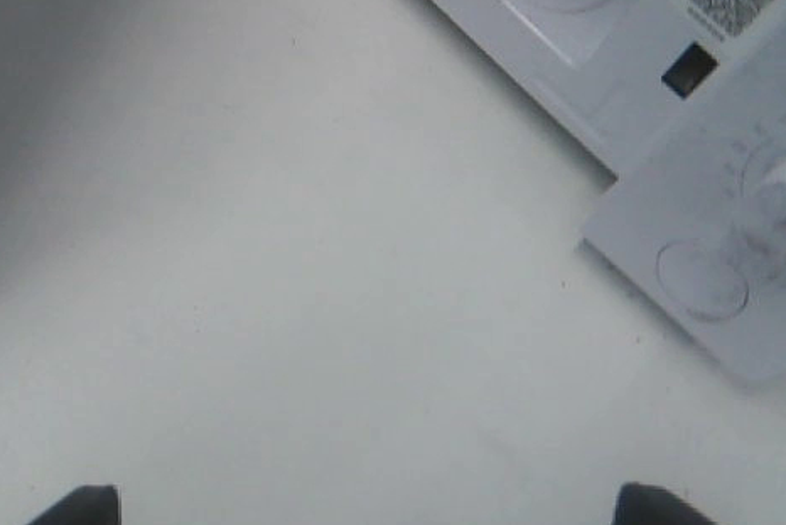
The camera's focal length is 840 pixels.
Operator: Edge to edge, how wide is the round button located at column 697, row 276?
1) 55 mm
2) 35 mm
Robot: 2) 35 mm
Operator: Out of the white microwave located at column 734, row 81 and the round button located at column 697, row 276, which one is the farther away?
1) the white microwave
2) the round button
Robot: 2) the round button
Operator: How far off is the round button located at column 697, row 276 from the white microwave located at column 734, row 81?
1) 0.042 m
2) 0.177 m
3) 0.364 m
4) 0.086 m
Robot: 4) 0.086 m
